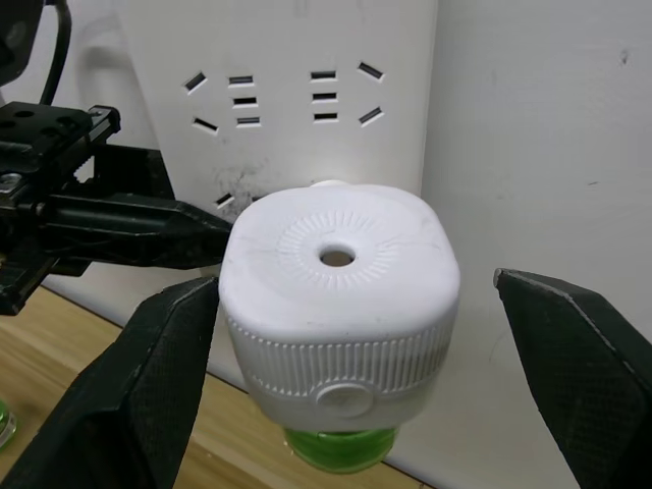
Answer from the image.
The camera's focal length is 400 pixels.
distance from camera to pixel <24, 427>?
approximately 32 cm
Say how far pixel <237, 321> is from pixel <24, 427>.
approximately 36 cm
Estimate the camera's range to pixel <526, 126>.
approximately 14 cm
